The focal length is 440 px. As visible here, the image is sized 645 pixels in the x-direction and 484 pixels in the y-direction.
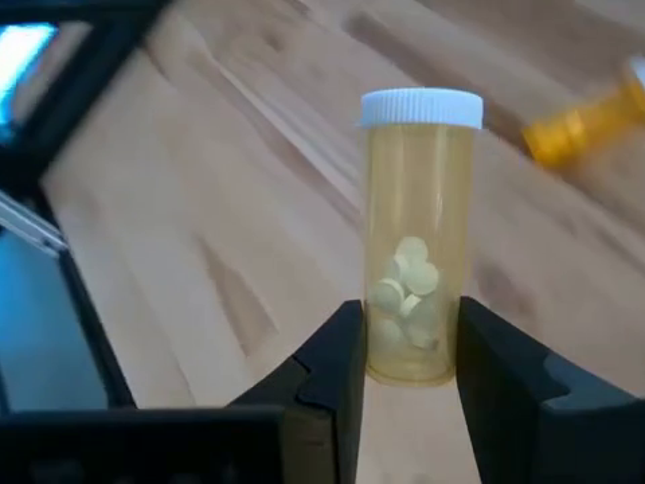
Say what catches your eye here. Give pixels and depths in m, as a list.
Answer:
- white cap (422,108): 0.084 m

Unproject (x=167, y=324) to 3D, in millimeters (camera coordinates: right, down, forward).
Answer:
(-117, 63, 346)

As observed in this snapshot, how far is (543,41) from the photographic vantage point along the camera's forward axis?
0.238m

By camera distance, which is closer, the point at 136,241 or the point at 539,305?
the point at 539,305

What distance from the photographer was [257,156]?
0.339 meters

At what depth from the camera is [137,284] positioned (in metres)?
0.378

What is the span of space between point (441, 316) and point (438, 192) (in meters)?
0.027

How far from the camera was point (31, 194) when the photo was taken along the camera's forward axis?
50.7 centimetres

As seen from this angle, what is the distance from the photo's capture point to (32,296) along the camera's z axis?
0.458 m

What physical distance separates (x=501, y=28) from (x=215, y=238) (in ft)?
0.802

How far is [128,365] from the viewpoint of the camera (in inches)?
14.14

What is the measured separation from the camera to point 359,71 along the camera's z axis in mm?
306

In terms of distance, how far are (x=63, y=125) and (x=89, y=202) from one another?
0.106 meters

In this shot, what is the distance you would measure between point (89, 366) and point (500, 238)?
0.347 m

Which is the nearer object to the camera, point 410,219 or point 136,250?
point 410,219

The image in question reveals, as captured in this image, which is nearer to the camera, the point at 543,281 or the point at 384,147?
the point at 384,147

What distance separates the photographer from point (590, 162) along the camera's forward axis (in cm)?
21.0

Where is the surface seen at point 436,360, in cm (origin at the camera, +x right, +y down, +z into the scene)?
(2.5, 2.6, 9.2)
